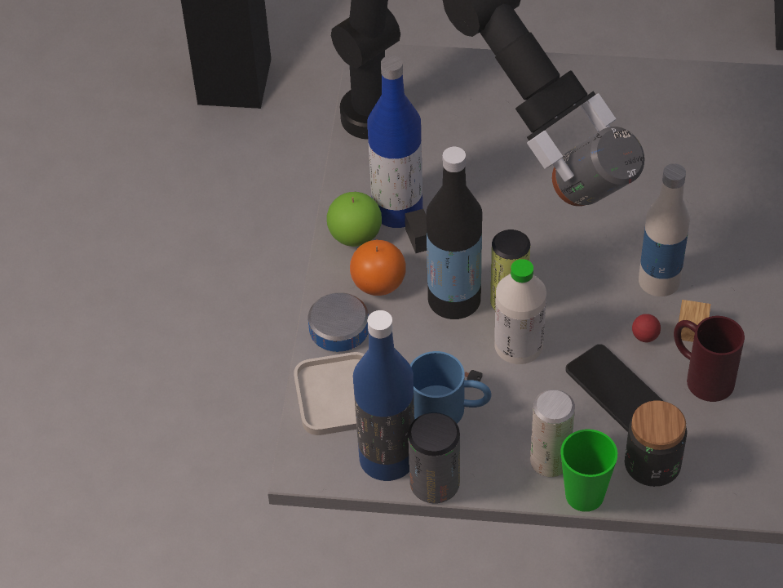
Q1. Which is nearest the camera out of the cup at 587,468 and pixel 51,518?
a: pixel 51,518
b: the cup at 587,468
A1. b

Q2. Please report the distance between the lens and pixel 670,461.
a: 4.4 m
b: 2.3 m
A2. b

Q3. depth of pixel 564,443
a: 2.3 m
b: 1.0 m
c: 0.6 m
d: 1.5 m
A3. a

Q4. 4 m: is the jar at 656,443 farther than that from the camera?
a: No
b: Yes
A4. a

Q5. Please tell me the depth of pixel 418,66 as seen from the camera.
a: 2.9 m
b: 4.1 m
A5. a

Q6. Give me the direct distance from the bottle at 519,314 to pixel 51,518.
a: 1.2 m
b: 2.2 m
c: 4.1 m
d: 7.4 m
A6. a

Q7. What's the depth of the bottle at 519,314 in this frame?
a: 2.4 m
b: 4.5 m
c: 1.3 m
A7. a

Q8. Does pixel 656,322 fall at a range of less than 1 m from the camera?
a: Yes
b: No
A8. b

